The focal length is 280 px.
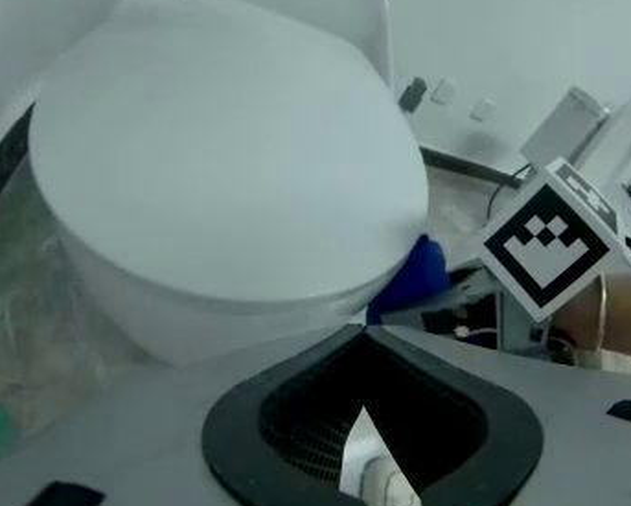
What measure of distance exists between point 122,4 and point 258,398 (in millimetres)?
440

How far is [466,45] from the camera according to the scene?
0.75m

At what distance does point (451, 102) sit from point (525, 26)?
45.2 cm

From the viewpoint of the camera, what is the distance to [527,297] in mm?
134

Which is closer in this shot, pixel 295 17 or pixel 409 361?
pixel 409 361

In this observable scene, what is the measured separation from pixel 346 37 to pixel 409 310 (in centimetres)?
45.5

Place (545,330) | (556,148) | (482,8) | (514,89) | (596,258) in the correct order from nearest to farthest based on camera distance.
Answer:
(596,258), (545,330), (482,8), (556,148), (514,89)

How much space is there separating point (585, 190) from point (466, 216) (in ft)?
3.76

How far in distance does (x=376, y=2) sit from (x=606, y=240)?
1.666 ft

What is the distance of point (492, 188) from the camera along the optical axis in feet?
4.62

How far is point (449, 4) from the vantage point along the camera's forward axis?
617 millimetres

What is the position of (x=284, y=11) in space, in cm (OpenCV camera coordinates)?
(-6.6, -39.8, 35.8)

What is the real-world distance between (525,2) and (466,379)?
1.29 metres

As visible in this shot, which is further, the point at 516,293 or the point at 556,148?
the point at 556,148

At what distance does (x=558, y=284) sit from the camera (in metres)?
0.12

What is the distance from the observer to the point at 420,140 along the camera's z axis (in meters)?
1.12

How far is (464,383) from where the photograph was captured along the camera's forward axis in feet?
0.22

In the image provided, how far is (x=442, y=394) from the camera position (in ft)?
0.22

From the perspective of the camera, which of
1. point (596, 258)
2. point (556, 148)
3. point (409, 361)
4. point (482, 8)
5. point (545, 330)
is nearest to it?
point (409, 361)

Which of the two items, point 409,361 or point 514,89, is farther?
point 514,89

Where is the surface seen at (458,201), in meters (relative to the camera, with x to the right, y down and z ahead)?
(0.676, -0.226, 1.185)

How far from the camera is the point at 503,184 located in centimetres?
148.2

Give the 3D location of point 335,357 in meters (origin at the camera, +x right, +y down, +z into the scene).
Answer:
(0.006, 0.036, 0.095)
